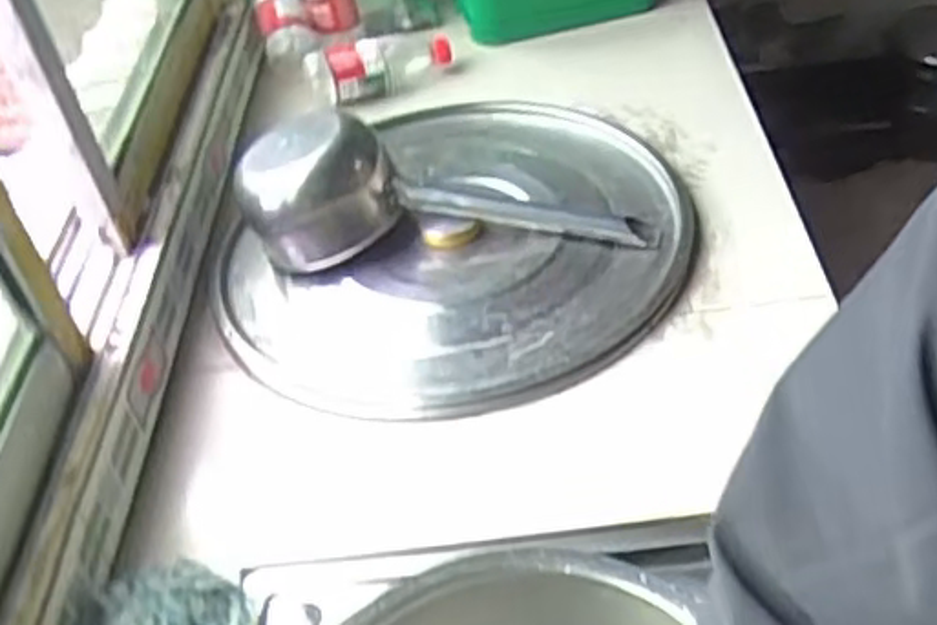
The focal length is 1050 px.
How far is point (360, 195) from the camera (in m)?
0.947
